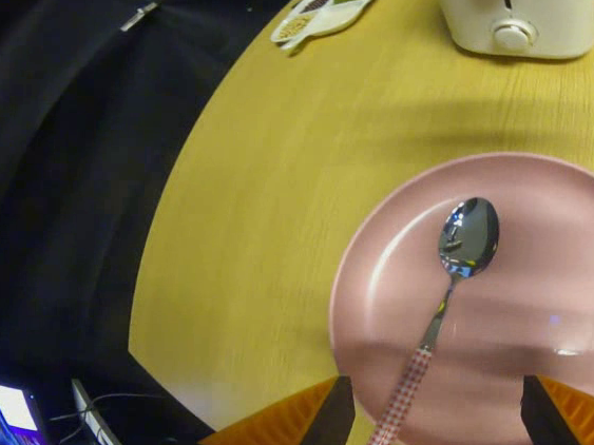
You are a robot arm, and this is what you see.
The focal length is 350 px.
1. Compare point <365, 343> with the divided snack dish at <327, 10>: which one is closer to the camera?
point <365, 343>
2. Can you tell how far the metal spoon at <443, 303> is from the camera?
18.2 cm
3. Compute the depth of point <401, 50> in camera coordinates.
31.1 cm
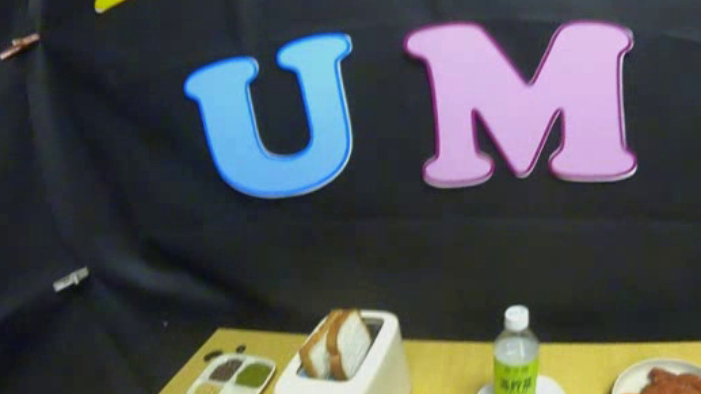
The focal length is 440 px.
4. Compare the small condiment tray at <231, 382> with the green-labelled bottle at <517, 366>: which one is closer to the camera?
the green-labelled bottle
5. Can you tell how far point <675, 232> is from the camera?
63.6 cm
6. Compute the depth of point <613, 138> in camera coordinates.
63.3 cm
